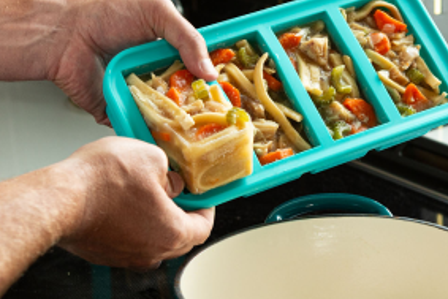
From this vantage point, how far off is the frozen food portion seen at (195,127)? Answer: Approx. 1.058 m.
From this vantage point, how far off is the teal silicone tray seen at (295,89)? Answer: Approx. 1.136 m.
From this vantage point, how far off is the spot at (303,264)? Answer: Approx. 1.073 m.
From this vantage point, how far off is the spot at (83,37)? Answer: Approx. 1.228 m.
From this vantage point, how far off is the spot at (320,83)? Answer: Approx. 1.154 m.
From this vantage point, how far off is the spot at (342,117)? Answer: Approx. 1.139 m.
